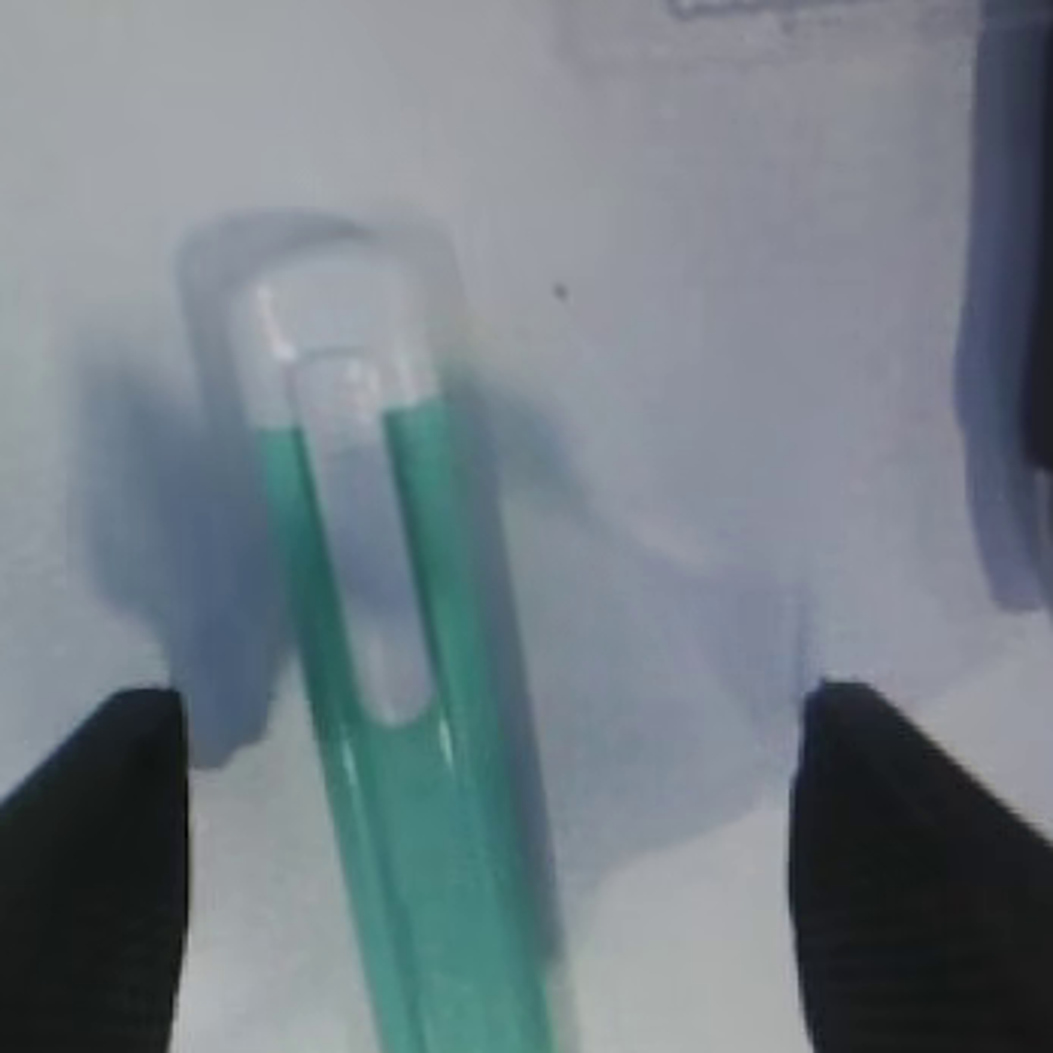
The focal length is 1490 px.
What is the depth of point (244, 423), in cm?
12.3
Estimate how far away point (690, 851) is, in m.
0.132
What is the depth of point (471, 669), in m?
0.123
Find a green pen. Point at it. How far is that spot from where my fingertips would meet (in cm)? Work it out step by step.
Where the fingertips would meet: pixel (489, 794), depth ~ 12.0 cm
Green pen: pixel (329, 329), depth ~ 11.9 cm
Ahead = object depth - fingertip depth = 11.9 - 12.0 = -0.1 cm
Right of the fingertips ~ -1.3 cm
Down from the fingertips ~ -3.8 cm
Distance = sqrt(ahead**2 + right**2 + down**2) = sqrt((-0.1)**2 + (-1.3)**2 + (-3.8)**2) = 4.0 cm
